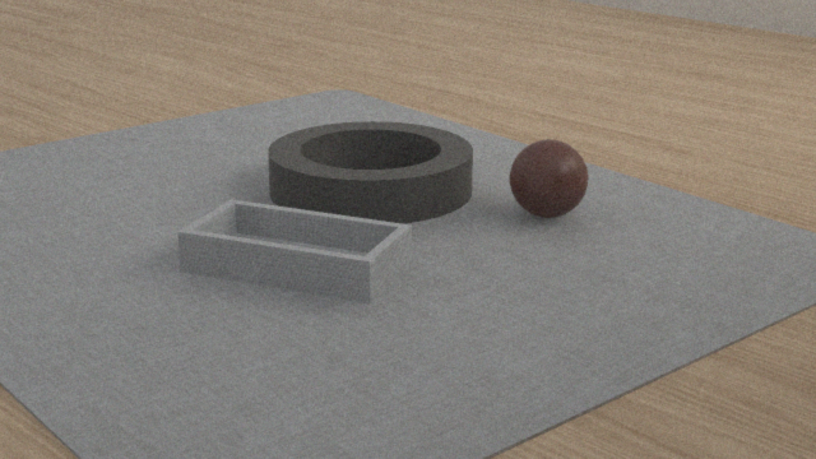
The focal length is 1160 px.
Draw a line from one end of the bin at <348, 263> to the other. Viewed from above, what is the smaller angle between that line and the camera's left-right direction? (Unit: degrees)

22 degrees

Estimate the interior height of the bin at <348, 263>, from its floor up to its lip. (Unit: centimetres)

1.5cm

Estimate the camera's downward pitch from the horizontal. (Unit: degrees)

21 degrees

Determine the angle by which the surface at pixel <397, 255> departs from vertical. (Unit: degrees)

0 degrees

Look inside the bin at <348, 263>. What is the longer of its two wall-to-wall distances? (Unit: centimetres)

8.4cm

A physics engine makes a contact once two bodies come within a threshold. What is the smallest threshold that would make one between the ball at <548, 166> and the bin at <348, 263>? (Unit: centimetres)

7.7cm

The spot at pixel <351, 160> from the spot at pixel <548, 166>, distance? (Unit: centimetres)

13.9cm

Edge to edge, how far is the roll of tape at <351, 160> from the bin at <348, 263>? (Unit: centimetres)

3.6cm

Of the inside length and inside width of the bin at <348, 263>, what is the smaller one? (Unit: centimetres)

3.8cm

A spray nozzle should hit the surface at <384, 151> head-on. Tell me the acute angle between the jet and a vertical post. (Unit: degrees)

90 degrees

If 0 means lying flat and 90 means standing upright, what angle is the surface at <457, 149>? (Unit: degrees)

0 degrees

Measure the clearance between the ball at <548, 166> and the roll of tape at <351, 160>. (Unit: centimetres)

2.5cm

